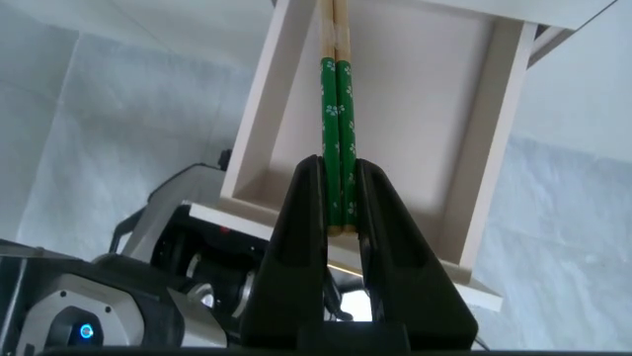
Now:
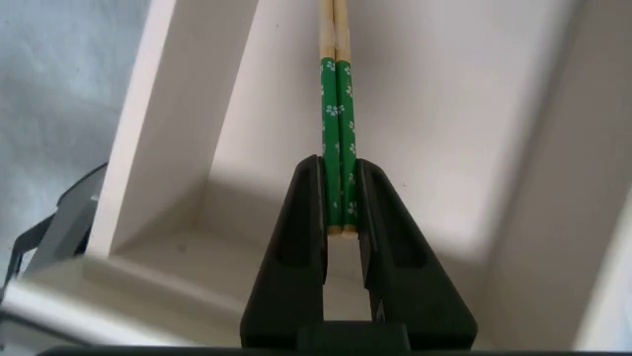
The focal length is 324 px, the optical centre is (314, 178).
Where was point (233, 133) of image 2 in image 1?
[283, 141]
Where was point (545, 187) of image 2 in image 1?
[464, 163]
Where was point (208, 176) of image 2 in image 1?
[268, 167]
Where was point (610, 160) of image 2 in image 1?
[483, 142]
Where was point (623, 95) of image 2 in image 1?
[488, 110]
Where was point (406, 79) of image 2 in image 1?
[385, 106]
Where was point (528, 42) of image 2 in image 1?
[452, 83]
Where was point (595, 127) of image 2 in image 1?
[481, 127]
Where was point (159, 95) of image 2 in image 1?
[256, 117]
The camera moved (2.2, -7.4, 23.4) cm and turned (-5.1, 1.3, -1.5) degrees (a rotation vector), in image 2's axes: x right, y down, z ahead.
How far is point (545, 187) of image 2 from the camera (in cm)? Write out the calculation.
In image 1: (464, 163)
Lens distortion: small
Corrected for the turn = (464, 163) rotated by (5.1, -1.3, 1.5) degrees = (457, 138)
Disparity in x = 457 − 545 = -88 px
Pixels from centre = 457 − 314 = 143 px
Depth = (focal length × move right − pixels from centre × move ahead) ÷ disparity = (324 × 2.2 − 143 × 23.4) ÷ (-88) = (712.8 − 3346.2) ÷ (-88) = -2633.4 ÷ (-88) = 29.9 cm
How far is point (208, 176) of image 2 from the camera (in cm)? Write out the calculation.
In image 1: (268, 167)
Lens distortion: small
Corrected for the turn = (268, 167) rotated by (5.1, -1.3, 1.5) degrees = (261, 137)
Disparity in x = 261 − 208 = 53 px
Pixels from centre = 261 − 314 = -53 px
Depth = (focal length × move right − pixels from centre × move ahead) ÷ disparity = (324 × 2.2 − (-53) × 23.4) ÷ 53 = (712.8 − (-1240.2)) ÷ 53 = 1953 ÷ 53 = 36.8 cm
